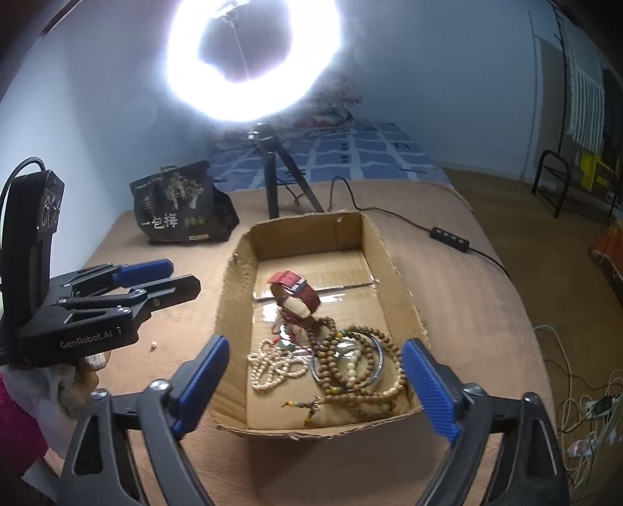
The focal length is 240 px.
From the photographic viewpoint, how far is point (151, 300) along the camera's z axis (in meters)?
0.12

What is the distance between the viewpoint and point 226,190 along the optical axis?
24.80 inches

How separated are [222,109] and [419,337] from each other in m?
0.40

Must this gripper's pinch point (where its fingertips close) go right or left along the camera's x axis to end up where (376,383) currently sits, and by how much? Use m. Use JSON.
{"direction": "right", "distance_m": 0.059}

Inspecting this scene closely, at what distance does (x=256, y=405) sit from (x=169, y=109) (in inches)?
44.43

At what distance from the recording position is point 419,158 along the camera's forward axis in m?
0.70

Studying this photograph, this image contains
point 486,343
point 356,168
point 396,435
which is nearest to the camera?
point 396,435

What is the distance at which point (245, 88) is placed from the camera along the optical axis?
0.870 feet

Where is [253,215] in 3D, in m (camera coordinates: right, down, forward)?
(-0.126, -0.116, 0.482)

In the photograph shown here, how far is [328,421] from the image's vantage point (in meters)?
0.18

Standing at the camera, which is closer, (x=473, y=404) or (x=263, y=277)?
(x=473, y=404)

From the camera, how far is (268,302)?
0.30 m

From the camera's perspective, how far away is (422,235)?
0.37 metres

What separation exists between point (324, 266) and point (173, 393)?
280 mm

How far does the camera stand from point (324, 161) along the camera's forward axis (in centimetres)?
72.3

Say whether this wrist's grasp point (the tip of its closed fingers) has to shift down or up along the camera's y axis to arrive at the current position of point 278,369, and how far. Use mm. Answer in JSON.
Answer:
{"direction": "down", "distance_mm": 62}

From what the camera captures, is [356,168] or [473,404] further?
[356,168]

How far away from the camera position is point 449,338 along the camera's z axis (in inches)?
9.16

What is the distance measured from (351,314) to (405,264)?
11.7 centimetres

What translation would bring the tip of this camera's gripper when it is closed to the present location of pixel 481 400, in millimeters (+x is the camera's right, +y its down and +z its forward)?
(57, 8, -71)

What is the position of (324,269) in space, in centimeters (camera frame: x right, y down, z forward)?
(1.6, -0.2, 32.8)

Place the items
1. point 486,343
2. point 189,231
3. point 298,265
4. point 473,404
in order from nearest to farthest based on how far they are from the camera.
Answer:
point 473,404 < point 486,343 < point 298,265 < point 189,231

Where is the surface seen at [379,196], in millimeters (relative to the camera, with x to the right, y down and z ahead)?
(139, -158, 480)

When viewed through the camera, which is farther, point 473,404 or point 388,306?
point 388,306

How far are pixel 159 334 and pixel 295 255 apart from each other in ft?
0.77

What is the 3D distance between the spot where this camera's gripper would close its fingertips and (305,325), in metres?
0.14

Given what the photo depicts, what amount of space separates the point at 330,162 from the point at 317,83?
1.547ft
